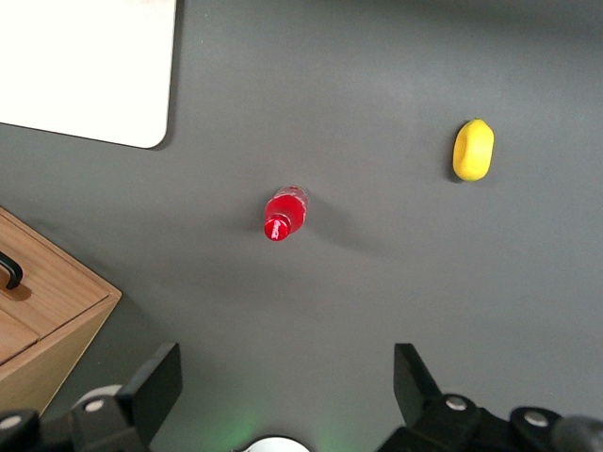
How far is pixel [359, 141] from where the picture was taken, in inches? 21.7 in
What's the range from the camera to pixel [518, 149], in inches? 21.3 in
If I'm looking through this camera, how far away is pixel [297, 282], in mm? 613 mm
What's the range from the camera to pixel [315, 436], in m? 0.686 m
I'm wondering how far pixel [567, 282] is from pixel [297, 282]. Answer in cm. 44.3 cm
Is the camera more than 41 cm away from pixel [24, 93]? yes
